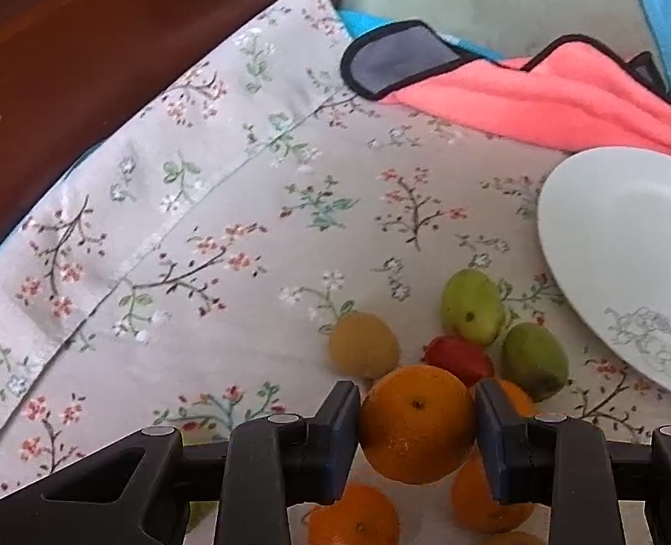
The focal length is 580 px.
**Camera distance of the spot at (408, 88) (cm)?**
I'd estimate 36.3 cm.

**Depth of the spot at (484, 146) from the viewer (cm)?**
36.4 cm.

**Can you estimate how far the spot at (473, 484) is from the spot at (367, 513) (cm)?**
Roughly 4.1 cm in a straight line.

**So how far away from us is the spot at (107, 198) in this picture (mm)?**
About 275 mm from the camera.

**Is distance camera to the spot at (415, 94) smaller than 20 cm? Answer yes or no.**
No

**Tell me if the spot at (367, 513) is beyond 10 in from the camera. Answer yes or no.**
No

